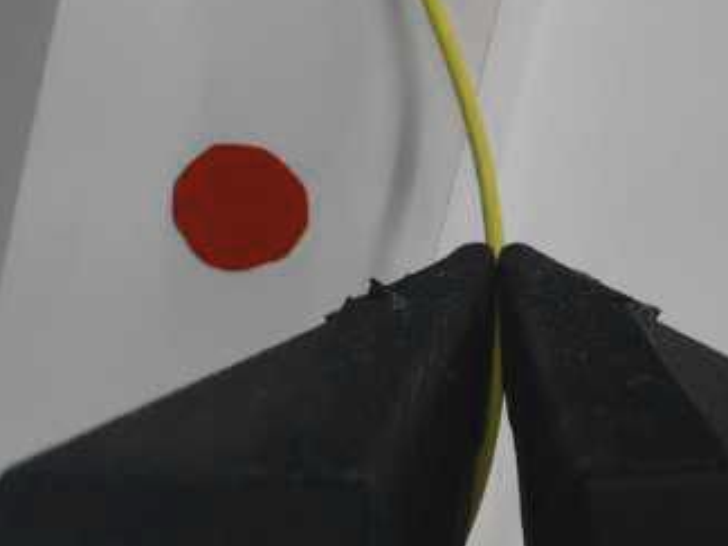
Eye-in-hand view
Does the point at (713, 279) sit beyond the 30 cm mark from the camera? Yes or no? No.
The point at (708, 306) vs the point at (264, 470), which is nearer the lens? Should be the point at (264, 470).
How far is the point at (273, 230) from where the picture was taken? Close to 17.9 cm.
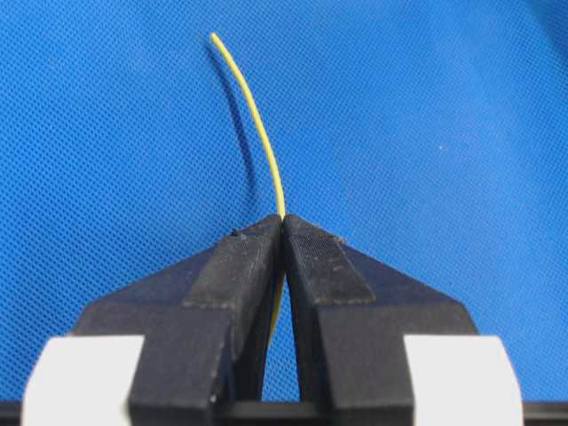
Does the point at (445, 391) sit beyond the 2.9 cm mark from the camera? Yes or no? Yes.
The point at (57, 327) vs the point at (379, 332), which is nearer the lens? Should be the point at (379, 332).
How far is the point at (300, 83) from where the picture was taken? Close to 18.0 cm.
